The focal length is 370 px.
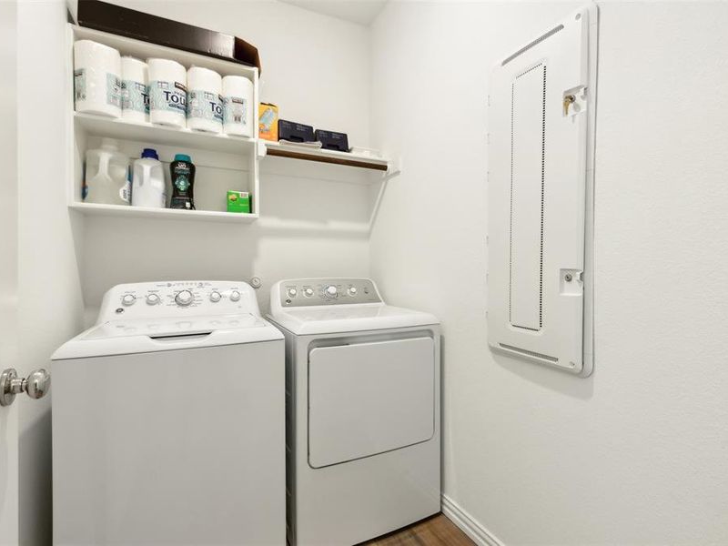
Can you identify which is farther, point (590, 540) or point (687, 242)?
point (590, 540)

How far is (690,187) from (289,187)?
5.98 ft

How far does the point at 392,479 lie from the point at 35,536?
1.23m

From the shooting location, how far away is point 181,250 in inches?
77.1

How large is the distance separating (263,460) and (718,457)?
1.30m

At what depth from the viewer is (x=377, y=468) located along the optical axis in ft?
5.08

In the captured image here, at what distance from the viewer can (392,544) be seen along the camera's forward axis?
155cm

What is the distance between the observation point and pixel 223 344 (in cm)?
128

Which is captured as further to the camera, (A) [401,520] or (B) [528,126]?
(A) [401,520]

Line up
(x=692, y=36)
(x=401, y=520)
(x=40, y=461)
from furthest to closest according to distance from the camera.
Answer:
(x=401, y=520), (x=40, y=461), (x=692, y=36)

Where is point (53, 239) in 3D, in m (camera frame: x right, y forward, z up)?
(-1.09, 1.33, 0.12)

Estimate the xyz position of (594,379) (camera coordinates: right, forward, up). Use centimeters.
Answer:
(68, 107, -31)

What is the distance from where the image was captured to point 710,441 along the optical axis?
32.4 inches

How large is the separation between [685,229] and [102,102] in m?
1.99

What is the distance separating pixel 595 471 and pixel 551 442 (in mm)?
149

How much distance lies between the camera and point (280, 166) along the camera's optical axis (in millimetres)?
2152

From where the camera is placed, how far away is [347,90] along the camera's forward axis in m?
2.35

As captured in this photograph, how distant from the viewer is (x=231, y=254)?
6.76ft

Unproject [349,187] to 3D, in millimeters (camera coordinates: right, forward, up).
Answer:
(-87, 2363, 549)

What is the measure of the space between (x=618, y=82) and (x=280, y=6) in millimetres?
1934

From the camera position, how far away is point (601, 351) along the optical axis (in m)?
1.05

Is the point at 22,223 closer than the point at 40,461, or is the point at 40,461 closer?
the point at 22,223

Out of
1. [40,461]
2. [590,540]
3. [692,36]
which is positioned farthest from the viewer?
[40,461]
